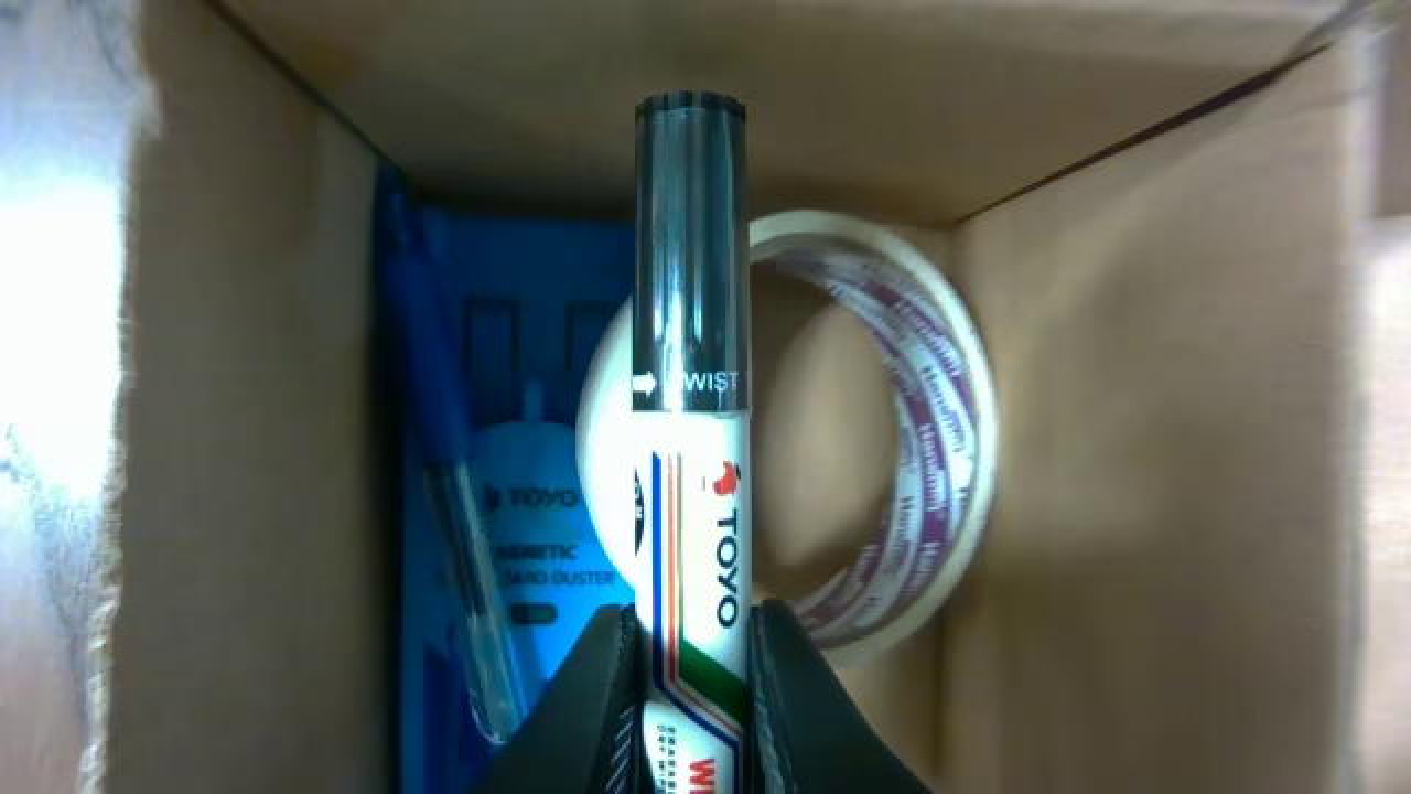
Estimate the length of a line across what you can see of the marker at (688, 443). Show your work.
Physical size ≈ 1.3 cm
Edges: (641, 444), (749, 442)
Apparent size = √((749 − 641)² + (444 − 442)²) = 108 px
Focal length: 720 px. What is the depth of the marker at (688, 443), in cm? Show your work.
Distance = focal length × physical size ÷ apparent size = 720 × 1.3 ÷ 108 = 8.7 cm
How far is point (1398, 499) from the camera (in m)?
0.09
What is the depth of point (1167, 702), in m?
0.11
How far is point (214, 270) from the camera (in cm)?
8.5
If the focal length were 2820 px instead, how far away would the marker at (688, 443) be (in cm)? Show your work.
Distance = focal length × physical size ÷ apparent size = 2820 × 1.3 ÷ 108 = 33.9 cm
